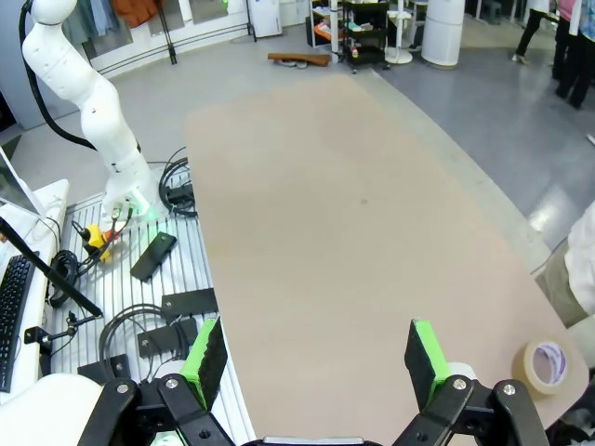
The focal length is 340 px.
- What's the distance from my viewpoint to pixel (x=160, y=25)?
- 126.7 inches.
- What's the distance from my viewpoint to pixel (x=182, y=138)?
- 93.5 inches.
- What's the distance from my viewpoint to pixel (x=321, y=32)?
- 121.1 inches.
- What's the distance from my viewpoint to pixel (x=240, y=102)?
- 40.8 inches.
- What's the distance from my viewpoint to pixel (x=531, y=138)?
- 86.6 inches.
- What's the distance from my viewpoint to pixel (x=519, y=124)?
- 91.6 inches.
